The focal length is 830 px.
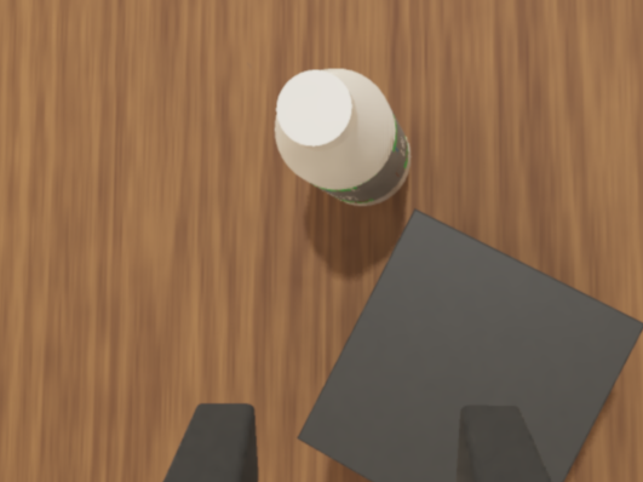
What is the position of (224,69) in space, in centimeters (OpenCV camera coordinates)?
(-5.5, -9.8, 47.3)

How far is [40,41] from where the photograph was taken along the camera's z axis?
19.54 inches

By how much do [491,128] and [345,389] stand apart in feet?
0.568

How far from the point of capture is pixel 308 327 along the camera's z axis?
1.494 ft

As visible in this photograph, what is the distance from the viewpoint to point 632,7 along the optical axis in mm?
430

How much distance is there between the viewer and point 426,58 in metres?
0.450

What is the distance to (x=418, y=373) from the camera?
0.344 metres

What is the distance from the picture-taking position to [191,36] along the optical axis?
0.478m

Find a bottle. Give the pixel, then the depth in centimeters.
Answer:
[342, 136], 32.6 centimeters

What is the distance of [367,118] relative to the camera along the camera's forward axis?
1.129 feet

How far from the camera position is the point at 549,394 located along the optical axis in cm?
33.3

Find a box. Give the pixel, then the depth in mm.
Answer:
[458,354], 341 mm

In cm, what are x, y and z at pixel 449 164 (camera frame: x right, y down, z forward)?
(6.9, -4.1, 44.5)
